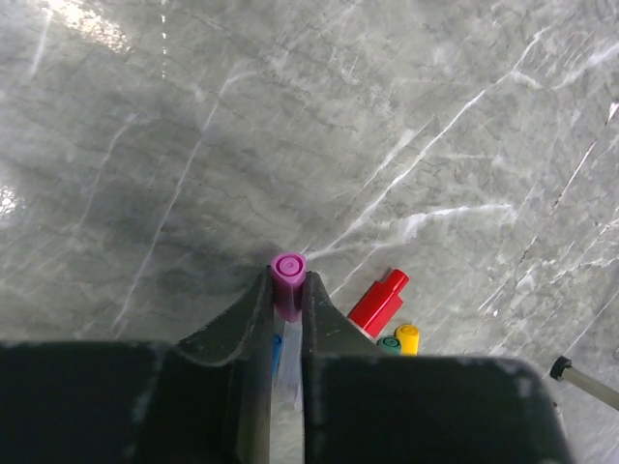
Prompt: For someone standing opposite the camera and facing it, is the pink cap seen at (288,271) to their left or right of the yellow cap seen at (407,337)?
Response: Right.

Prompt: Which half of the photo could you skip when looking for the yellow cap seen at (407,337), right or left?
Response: Left.

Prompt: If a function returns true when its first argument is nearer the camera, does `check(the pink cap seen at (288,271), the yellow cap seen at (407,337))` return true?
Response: Yes.

